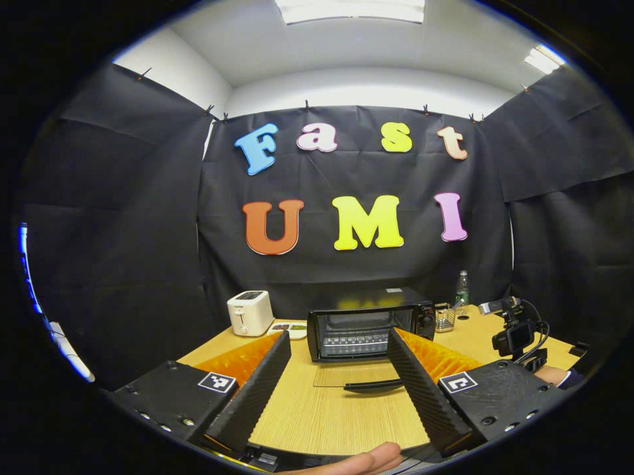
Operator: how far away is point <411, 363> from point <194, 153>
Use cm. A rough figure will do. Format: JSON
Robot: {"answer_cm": 125}
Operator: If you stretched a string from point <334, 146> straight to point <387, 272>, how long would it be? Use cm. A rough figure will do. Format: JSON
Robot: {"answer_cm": 78}
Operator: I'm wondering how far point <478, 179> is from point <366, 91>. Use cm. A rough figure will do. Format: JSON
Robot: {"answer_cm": 107}
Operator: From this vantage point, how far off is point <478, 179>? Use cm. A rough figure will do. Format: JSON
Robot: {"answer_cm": 91}
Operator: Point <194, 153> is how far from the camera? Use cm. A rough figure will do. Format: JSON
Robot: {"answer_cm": 92}
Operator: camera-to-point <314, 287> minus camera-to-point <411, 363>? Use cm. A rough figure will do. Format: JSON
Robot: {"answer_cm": 85}
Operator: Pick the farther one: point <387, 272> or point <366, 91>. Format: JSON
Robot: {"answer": "point <366, 91>"}
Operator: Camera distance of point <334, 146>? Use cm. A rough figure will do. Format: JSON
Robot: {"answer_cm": 102}
